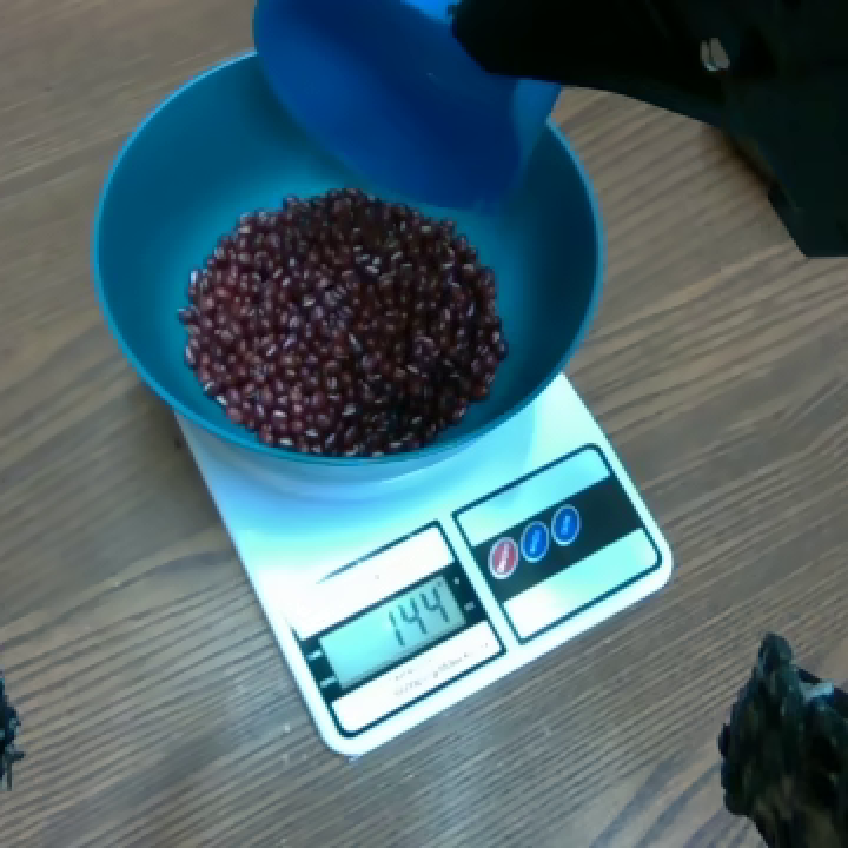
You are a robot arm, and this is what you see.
Up or down from the gripper's aim in the wrist cam: how far to the small blue scoop located at (432,121) (inches)? Roughly is fine.
Answer:
up 2 inches
Is the pointing axis of your fingers within 2 inches of the blue bowl located at (217,156)? Answer yes or no.
Answer:
no
How much space is there between your fingertips and the white scale located at (436,566) (inches)? Roughly is fine.
Answer:
8 inches
Which side would I find the small blue scoop located at (432,121) on relative to my fingers, left or right?
Answer:
right
Distance the end effector must still advance to come level with the blue bowl located at (217,156) (inches)? Roughly is fine.
Answer:
9 inches
